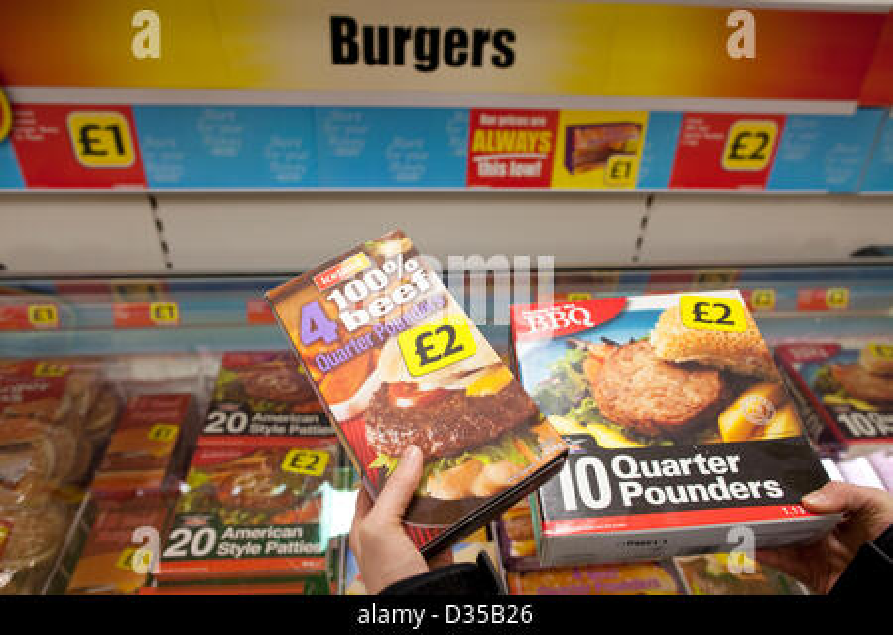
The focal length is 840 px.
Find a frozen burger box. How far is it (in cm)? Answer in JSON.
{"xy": [663, 427], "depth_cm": 68.5}
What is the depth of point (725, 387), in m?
0.70
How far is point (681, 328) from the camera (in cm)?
72.8
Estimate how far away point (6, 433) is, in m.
0.86
